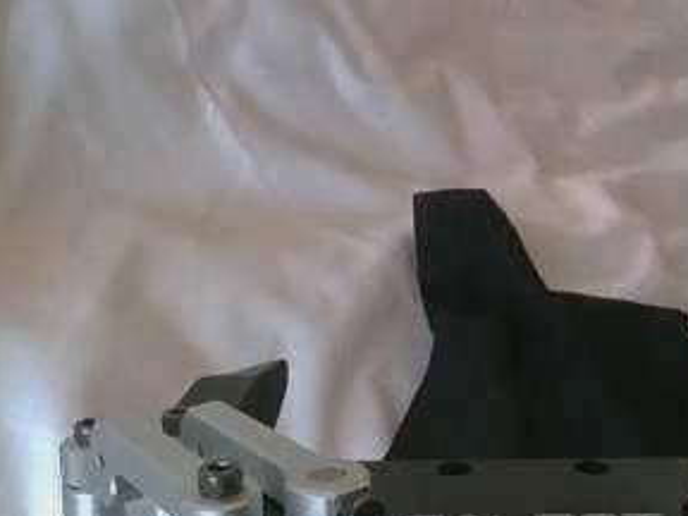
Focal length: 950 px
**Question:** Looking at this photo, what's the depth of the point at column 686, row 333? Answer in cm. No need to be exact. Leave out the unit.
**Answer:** 46

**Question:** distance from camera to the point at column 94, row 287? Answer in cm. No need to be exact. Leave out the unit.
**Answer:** 32

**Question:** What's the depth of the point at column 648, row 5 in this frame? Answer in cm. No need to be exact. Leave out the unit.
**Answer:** 97

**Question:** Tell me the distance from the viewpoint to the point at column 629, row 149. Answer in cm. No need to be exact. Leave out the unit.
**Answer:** 66

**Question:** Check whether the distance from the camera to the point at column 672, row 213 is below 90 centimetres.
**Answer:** yes

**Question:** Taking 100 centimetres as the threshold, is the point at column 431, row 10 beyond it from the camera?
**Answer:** no

